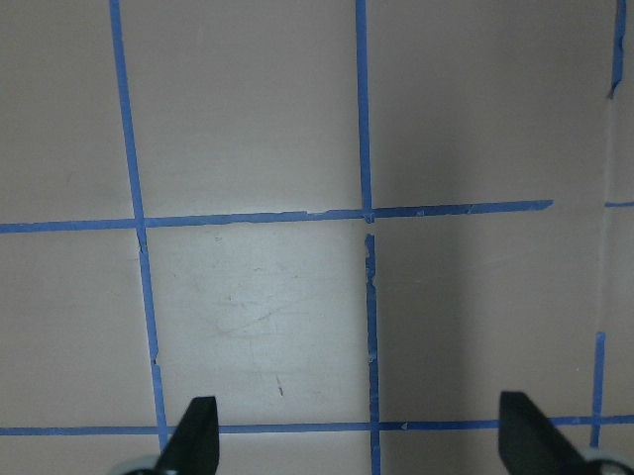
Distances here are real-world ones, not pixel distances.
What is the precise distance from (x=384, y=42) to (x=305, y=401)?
15.33 inches

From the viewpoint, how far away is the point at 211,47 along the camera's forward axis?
455 millimetres

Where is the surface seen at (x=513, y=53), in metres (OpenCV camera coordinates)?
(0.186, -0.178, 0.444)

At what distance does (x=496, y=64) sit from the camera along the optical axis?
446mm

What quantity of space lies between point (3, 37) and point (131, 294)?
0.293 metres

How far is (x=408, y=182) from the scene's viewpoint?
469mm

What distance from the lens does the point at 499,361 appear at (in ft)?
1.628

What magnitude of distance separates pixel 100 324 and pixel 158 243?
4.57 inches

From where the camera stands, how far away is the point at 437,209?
0.472 metres

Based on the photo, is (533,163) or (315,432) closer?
(533,163)

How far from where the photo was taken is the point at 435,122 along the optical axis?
1.503 feet

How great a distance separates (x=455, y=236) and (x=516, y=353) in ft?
0.482

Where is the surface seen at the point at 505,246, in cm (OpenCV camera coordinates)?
(19.1, 1.1, 47.5)

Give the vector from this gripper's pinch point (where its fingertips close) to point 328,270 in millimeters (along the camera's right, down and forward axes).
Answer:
(-5, -22, 328)

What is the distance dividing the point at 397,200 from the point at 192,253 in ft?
0.737

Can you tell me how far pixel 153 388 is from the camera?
519 millimetres

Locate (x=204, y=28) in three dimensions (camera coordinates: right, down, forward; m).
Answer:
(-0.116, -0.206, 0.452)

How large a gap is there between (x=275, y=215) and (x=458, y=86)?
0.223 meters

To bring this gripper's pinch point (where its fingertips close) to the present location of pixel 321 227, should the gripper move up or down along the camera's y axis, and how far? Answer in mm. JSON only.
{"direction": "up", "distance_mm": 69}

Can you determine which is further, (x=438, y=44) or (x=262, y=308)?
(x=262, y=308)

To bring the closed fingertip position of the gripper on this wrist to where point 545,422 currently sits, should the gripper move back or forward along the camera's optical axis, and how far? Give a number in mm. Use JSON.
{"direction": "back", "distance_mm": 36}

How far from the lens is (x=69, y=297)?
1.658 feet

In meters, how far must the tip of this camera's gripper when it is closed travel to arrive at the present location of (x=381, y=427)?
0.391

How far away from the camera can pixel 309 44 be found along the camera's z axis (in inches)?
17.74

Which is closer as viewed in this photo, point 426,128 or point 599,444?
point 426,128
